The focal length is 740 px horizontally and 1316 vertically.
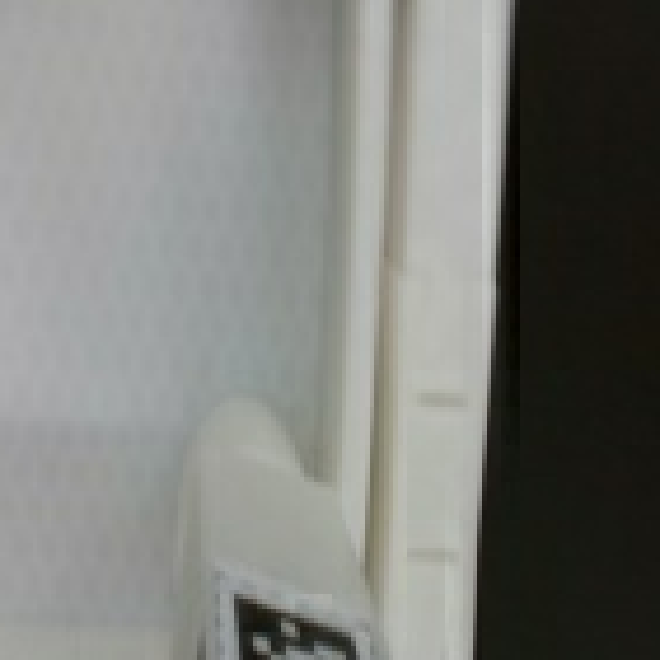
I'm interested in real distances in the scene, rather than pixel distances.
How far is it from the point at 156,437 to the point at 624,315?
123 millimetres

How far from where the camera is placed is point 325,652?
11.1 cm

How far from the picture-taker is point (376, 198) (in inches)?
6.30

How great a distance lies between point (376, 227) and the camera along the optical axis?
0.161m

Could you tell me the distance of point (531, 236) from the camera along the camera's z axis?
0.194 metres

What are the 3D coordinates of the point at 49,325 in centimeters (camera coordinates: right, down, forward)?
(-6.7, -0.1, 17.2)

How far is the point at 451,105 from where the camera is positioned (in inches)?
6.19

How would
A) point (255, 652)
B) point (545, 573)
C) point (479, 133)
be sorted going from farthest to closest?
point (545, 573), point (479, 133), point (255, 652)

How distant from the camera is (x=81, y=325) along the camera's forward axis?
6.82 inches

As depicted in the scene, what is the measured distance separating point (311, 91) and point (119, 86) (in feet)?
0.148

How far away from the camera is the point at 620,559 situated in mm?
211

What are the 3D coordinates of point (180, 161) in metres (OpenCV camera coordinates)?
(-0.035, -0.023, 0.173)

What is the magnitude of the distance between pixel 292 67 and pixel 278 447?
51 millimetres

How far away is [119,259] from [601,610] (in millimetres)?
141

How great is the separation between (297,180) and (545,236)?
0.065 meters

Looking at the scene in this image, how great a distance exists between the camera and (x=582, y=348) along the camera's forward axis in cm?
20.1

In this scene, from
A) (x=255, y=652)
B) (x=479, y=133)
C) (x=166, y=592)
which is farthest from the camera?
(x=166, y=592)

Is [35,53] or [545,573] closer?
[35,53]

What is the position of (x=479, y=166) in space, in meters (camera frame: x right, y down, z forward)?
(0.031, -0.019, 0.159)

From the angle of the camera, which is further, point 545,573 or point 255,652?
point 545,573

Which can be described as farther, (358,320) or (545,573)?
(545,573)

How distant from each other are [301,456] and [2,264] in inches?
3.03

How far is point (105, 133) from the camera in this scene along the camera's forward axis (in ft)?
0.554
